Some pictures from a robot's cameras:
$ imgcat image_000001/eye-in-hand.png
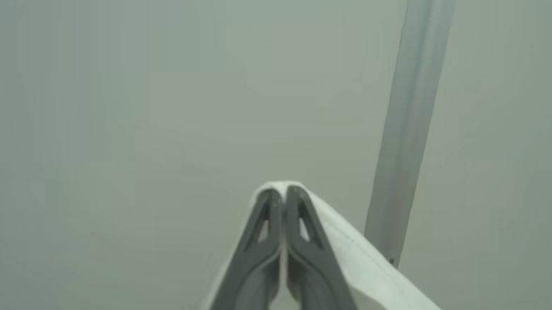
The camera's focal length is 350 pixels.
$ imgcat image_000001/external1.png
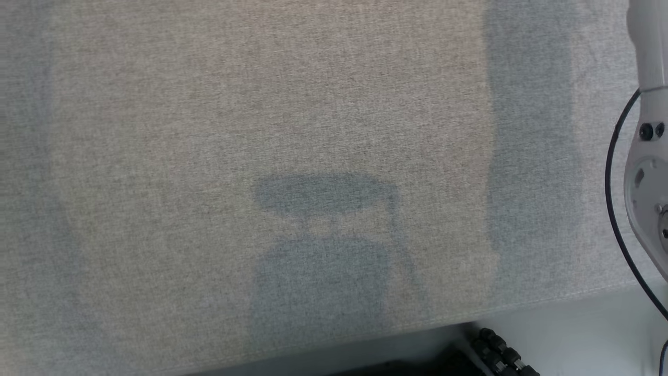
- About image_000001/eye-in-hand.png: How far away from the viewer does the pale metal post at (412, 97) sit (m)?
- 0.442 metres
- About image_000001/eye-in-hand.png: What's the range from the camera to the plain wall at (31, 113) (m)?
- 0.310 metres
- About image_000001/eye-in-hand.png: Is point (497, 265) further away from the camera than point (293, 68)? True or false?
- True
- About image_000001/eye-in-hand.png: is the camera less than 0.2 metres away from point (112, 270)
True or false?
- False
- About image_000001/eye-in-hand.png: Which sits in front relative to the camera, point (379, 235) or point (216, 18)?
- Point (216, 18)
